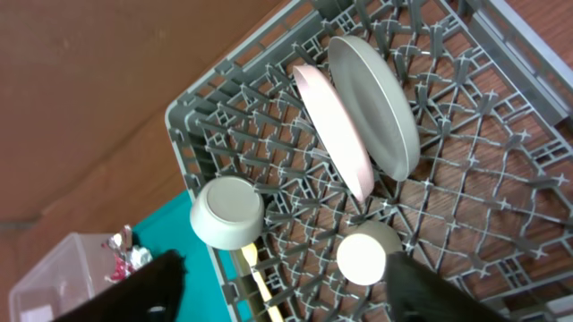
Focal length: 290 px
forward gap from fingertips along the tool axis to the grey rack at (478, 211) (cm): 24
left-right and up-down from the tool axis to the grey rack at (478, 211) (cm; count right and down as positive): 25, 14
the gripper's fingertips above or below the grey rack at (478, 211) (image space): below
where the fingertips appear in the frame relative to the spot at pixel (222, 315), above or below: above
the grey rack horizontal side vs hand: right
